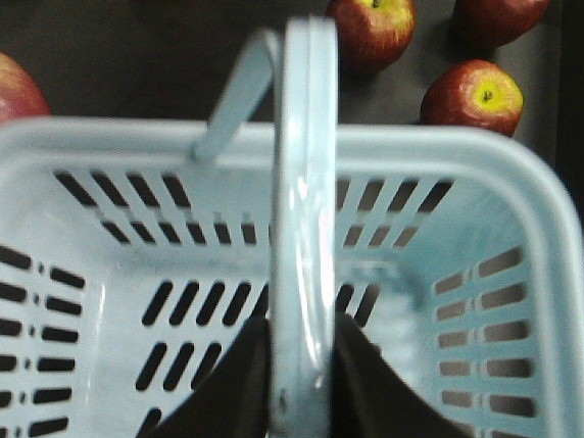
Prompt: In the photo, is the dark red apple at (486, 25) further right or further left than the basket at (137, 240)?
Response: right

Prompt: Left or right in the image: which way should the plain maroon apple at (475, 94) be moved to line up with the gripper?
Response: left

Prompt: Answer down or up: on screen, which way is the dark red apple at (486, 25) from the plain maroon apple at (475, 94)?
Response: up

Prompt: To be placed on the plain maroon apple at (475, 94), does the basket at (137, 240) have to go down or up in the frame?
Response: up

